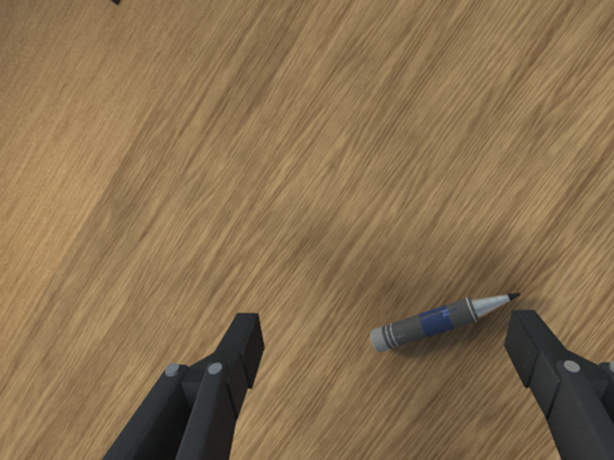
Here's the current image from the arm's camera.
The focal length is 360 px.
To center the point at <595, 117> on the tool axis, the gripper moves 16 cm right and 6 cm up.
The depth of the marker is 26 cm.
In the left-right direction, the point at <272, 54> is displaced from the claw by 10 cm left.
